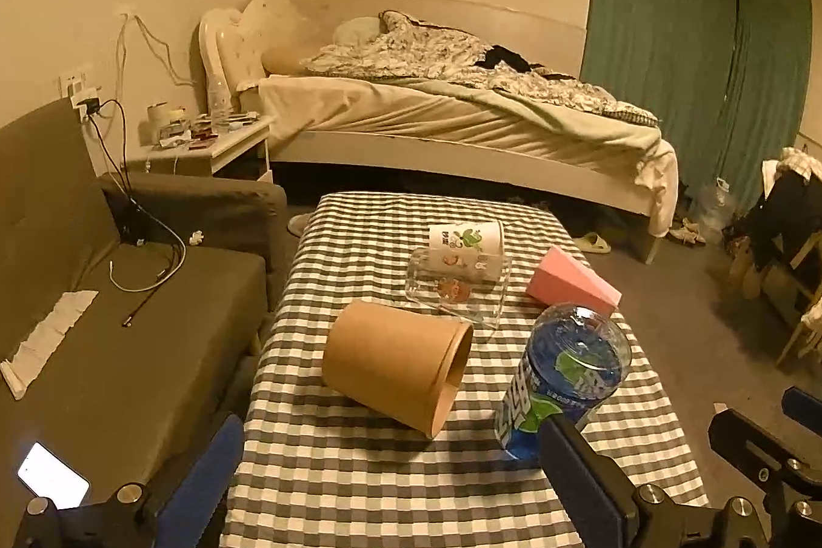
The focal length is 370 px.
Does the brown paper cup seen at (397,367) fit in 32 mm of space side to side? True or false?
false
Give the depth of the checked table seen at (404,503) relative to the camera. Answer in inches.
9.1 in
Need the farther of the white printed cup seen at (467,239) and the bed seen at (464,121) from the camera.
the bed
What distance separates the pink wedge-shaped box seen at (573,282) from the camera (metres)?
0.357 m
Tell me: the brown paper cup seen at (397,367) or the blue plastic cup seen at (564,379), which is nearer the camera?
the blue plastic cup
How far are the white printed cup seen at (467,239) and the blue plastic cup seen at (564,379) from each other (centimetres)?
22.5 cm
